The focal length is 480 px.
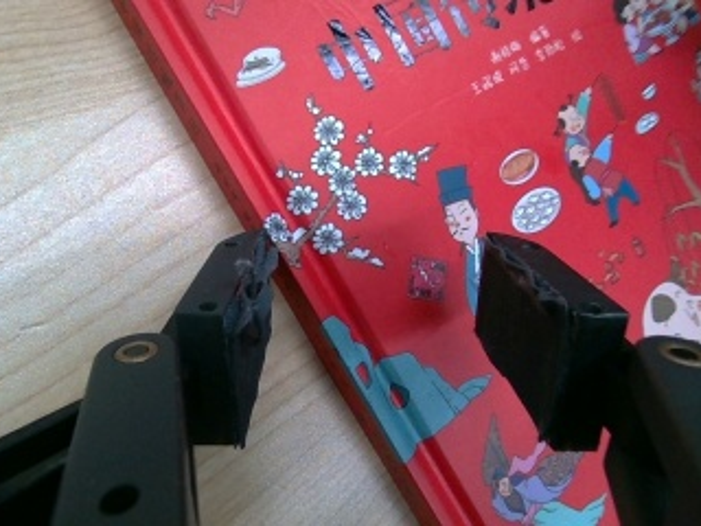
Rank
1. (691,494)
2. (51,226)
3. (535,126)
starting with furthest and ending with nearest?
(535,126) > (51,226) > (691,494)

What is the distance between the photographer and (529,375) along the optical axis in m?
0.082

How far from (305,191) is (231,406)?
0.157 feet

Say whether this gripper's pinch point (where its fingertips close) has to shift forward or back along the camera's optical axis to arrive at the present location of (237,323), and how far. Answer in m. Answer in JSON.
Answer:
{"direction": "back", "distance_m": 0.040}

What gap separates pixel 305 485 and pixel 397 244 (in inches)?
2.28

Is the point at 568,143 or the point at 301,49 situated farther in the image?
the point at 568,143

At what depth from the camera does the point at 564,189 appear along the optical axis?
5.17 inches

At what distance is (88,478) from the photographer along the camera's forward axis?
0.153ft

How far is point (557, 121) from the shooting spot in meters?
0.133

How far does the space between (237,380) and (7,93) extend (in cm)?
7.6

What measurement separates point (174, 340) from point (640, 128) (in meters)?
0.152

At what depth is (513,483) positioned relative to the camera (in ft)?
0.363

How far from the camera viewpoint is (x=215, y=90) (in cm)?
10.3

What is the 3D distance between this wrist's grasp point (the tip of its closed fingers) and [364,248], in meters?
0.007

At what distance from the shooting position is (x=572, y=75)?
0.449 feet

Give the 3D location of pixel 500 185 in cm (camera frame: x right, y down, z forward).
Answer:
(3.7, -1.9, 12.1)

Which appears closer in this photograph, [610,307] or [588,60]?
[610,307]

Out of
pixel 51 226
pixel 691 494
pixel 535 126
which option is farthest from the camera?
pixel 535 126

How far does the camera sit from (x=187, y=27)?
0.102m

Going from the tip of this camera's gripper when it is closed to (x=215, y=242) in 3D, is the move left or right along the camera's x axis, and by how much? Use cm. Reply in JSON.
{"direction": "left", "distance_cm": 3.5}

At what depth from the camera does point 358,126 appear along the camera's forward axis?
0.105m

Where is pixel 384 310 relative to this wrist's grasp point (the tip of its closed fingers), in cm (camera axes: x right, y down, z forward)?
(0.3, 0.9, 0.3)

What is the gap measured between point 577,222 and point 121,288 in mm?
116

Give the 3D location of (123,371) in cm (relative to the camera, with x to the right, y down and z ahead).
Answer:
(-3.0, 1.4, 6.0)

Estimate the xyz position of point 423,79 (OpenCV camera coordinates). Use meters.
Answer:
(0.017, -0.043, 0.113)
